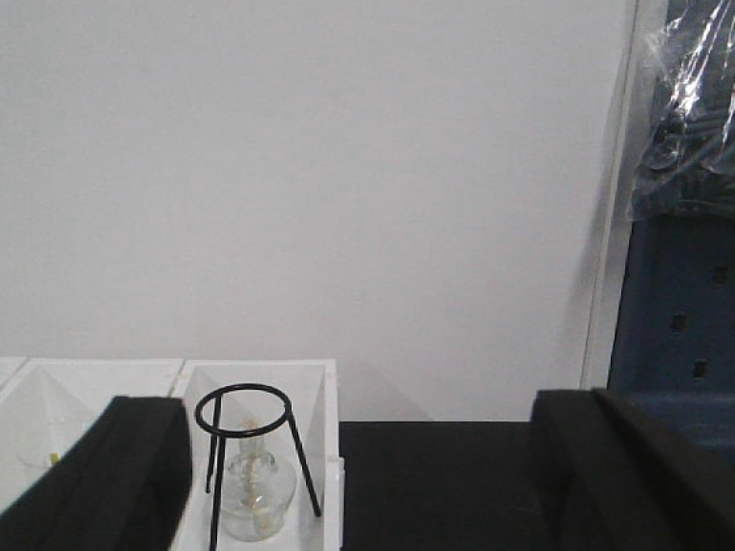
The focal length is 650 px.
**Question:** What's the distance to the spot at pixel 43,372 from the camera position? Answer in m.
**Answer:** 0.653

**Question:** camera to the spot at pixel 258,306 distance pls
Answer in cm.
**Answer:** 71.8

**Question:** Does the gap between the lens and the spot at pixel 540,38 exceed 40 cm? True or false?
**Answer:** True.

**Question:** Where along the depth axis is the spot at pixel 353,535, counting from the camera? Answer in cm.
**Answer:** 59.5

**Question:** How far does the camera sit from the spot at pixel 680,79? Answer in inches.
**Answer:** 23.5

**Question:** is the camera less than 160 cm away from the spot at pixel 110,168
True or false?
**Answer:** True.

